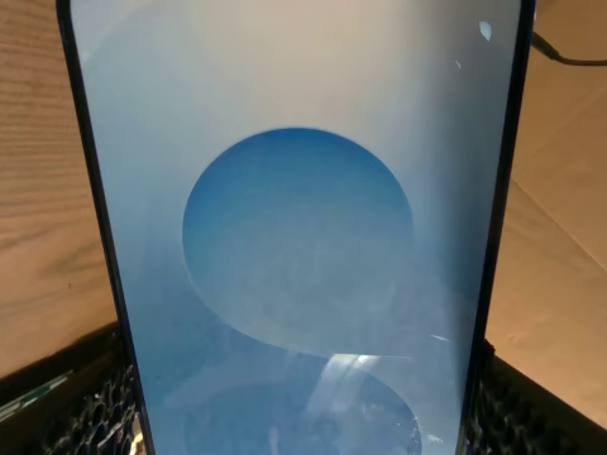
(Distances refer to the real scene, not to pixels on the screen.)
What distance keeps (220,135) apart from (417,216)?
0.129 feet

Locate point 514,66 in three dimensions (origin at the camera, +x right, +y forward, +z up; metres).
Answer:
(0.036, 0.069, 0.027)

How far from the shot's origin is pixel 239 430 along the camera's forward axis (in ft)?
0.301

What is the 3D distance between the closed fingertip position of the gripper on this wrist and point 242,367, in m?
0.015

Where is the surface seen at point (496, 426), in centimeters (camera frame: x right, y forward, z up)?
(3.9, 8.2, -4.0)

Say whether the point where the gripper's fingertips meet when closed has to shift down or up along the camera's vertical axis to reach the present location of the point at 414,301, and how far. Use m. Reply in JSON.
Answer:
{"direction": "up", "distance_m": 0.019}

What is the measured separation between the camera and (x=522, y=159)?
0.755 meters

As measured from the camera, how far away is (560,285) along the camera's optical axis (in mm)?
753

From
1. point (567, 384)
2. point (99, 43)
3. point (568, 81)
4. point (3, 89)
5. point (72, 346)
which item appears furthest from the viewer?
point (567, 384)

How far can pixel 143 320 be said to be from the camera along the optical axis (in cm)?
8.4

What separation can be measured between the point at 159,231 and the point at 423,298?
0.054 m

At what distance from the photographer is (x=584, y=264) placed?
0.728 meters

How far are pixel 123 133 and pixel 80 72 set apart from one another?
0.039 ft

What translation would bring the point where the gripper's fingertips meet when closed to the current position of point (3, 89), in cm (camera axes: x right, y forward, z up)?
(-10.0, 4.2, 8.0)

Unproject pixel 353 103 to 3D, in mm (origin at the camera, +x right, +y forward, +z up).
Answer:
(9, 72, 22)

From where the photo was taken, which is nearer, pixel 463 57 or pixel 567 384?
pixel 463 57

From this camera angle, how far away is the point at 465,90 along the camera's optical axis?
0.071 metres

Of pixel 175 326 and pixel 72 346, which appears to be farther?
pixel 72 346

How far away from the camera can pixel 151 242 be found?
0.079 m

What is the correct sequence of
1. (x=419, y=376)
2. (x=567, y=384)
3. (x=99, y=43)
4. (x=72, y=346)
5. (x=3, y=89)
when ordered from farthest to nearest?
1. (x=567, y=384)
2. (x=72, y=346)
3. (x=3, y=89)
4. (x=419, y=376)
5. (x=99, y=43)

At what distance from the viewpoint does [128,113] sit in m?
0.072

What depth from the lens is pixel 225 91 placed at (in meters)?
0.071

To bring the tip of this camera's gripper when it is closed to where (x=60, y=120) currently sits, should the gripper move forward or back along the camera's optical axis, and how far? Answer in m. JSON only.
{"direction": "forward", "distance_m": 0.070}

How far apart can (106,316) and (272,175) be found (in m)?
0.376

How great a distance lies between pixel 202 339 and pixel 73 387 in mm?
24

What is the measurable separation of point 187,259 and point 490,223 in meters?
0.059
